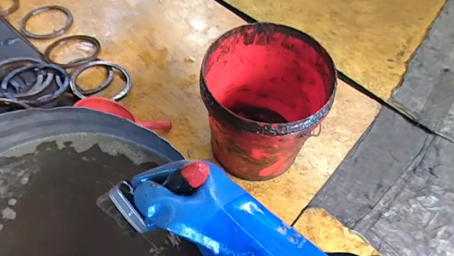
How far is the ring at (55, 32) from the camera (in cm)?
120.9
